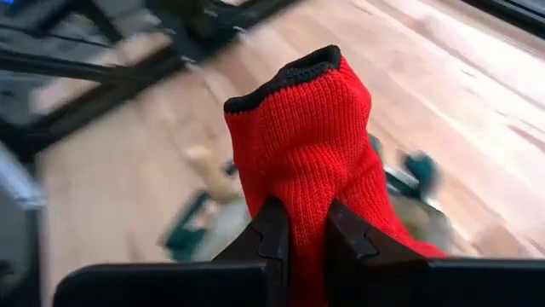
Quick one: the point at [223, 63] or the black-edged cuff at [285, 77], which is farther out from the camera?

It would be the point at [223, 63].

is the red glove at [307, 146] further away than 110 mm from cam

No

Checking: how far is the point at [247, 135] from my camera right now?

About 99 mm.

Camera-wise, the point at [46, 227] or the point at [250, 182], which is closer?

The point at [250, 182] sits closer.

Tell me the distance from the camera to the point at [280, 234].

The point at [280, 234] sits about 69 mm away.

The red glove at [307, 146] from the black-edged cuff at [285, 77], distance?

Best guess: 24 mm.

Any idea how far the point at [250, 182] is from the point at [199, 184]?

~299 mm

